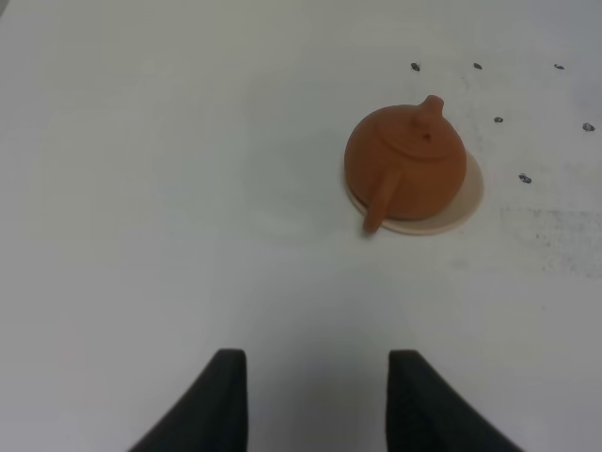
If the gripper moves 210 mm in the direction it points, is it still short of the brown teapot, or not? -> Yes.
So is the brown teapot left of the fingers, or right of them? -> right
